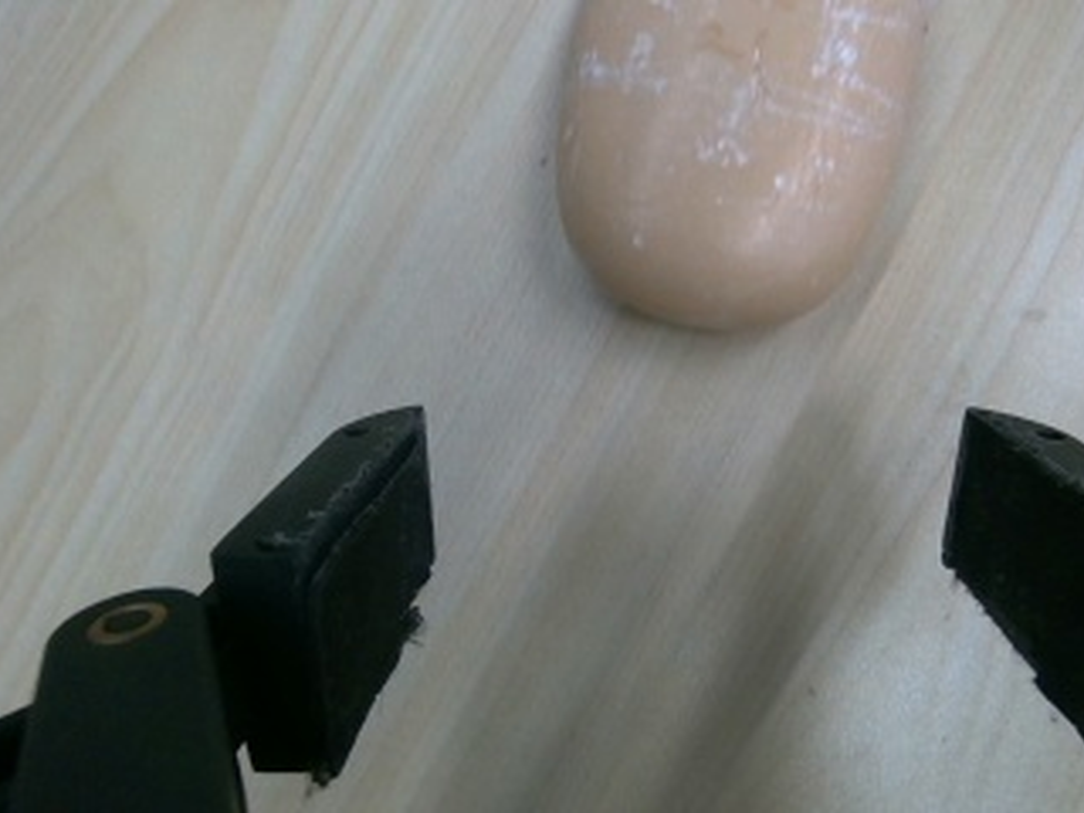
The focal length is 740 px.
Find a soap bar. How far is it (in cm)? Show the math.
Pixel: (733, 99)
Endpoints: (557, 164), (892, 164)
Apparent size = 892 - 557 = 335 px
True size ≈ 5.4 cm
Depth = focal length × true size / apparent size = 740 × 5.4 / 335 = 11.9 cm
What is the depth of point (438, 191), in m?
0.144
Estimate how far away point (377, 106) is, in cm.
14.6
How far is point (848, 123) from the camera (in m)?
0.114
